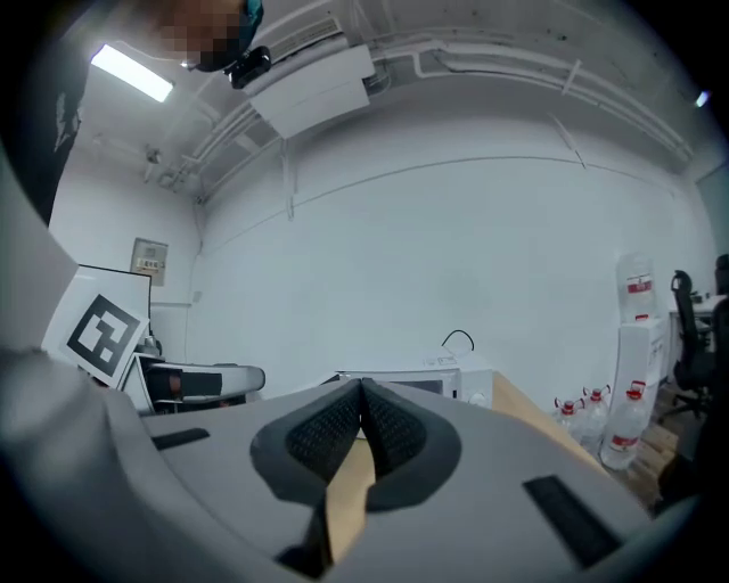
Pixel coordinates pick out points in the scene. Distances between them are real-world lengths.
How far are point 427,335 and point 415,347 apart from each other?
9.6 cm

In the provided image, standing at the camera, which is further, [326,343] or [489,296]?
[326,343]

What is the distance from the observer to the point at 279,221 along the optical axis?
4.074ft

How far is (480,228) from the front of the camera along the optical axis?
81.5cm

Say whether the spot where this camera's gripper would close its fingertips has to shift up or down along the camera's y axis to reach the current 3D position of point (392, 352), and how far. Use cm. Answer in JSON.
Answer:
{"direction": "down", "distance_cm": 27.5}

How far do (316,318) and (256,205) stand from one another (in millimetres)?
1232

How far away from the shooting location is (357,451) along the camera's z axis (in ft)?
1.27

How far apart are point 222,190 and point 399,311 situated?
2460mm

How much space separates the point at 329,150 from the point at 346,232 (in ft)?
2.66

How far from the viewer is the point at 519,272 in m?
0.74

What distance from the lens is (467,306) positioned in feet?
2.68

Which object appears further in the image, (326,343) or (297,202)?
(297,202)

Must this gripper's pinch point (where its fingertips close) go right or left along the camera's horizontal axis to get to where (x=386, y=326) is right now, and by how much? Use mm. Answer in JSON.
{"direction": "right", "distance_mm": 130}

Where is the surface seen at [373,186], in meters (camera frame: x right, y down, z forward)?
(0.056, -0.703, 1.022)

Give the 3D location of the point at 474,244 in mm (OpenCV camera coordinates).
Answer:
(594, -266, 822)

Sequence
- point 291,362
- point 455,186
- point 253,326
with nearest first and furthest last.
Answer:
point 455,186, point 291,362, point 253,326

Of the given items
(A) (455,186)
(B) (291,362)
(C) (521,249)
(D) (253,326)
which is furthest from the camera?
(D) (253,326)

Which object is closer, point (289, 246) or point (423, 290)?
point (423, 290)

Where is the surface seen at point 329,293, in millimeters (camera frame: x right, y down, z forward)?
(-216, 0, 1057)

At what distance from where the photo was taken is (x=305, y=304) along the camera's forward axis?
110.6 centimetres

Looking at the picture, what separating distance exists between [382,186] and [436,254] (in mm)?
568

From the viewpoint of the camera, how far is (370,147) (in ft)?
3.45

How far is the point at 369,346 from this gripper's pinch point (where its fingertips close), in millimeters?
891

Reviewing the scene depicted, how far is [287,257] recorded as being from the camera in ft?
3.88

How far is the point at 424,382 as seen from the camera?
16.04 inches

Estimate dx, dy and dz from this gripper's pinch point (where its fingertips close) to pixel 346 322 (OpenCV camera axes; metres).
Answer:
(-0.098, 0.123, 0.905)

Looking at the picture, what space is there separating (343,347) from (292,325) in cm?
40.7
